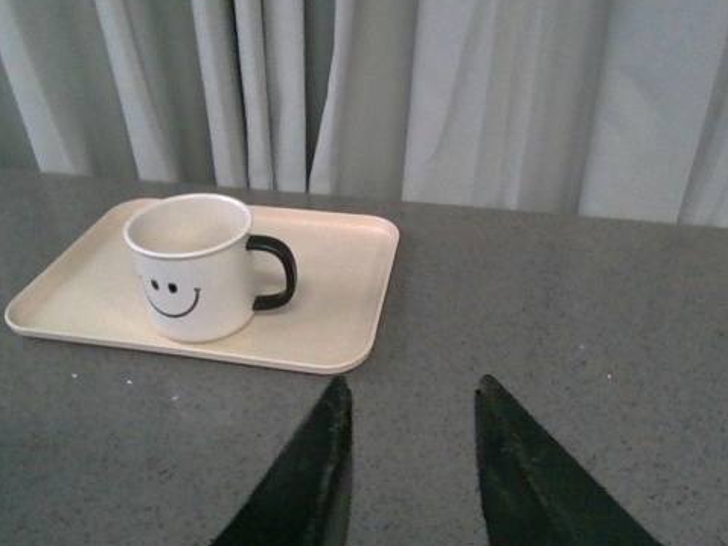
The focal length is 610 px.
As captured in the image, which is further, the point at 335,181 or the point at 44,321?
the point at 335,181

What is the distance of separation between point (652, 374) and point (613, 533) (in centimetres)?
43.1

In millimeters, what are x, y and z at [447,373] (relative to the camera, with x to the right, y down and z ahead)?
(61, 74, 452)

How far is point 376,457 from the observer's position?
1.275 ft

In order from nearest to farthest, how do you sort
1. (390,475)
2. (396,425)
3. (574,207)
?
(390,475), (396,425), (574,207)

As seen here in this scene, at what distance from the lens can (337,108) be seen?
24.81 inches

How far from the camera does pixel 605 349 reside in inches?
18.72

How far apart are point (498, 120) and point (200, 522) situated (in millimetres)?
451

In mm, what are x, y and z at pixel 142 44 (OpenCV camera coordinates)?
(-236, -243, 636)

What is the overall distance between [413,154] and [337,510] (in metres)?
0.587

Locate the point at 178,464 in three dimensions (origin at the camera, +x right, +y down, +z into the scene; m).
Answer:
(-0.117, 0.121, 0.384)

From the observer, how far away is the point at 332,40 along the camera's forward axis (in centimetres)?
60.1

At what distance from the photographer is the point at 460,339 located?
0.483 m

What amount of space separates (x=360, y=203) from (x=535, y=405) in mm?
336

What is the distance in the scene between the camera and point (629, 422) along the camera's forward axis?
1.355ft

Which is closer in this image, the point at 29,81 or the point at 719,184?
the point at 719,184

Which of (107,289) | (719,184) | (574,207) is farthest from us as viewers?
(574,207)

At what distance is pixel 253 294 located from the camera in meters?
0.493

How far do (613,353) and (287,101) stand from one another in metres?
0.403

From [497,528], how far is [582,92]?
0.585m

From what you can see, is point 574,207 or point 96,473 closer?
point 96,473

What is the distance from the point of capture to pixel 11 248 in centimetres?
60.1

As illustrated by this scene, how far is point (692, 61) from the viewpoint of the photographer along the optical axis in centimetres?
52.3
